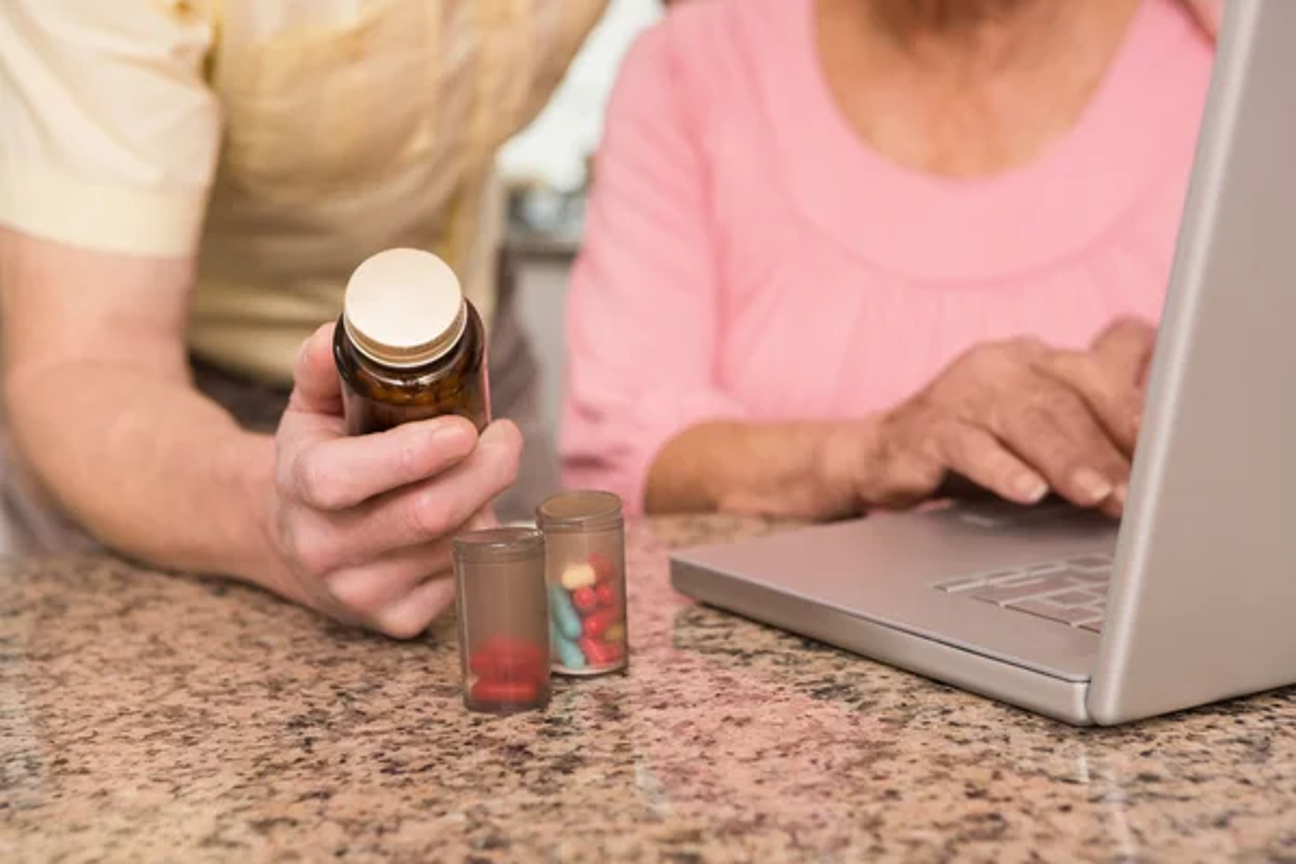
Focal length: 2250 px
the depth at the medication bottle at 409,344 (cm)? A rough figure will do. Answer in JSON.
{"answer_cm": 75}
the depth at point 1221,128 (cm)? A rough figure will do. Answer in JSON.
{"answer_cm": 65}
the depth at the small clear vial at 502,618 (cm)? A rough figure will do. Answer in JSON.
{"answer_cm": 79}
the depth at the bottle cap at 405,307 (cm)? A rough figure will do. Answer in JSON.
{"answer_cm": 75}
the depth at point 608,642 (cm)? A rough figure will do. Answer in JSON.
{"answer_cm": 82}
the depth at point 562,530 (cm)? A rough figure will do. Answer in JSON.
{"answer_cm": 82}
